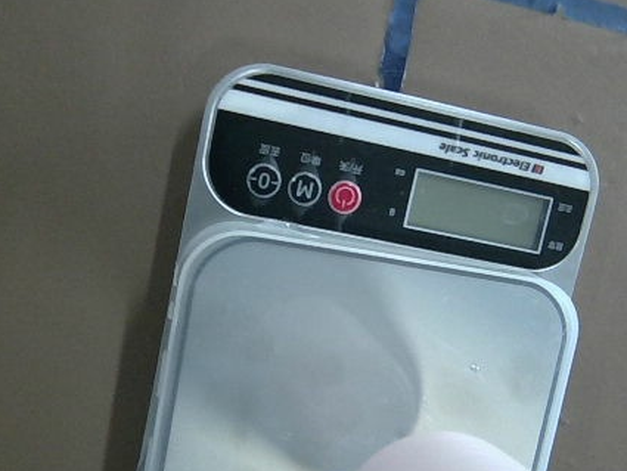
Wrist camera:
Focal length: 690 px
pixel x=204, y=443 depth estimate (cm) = 23
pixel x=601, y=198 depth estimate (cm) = 28
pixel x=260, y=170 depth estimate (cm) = 24
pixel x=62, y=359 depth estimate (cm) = 25
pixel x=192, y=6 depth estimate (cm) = 25
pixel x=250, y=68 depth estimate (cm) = 23
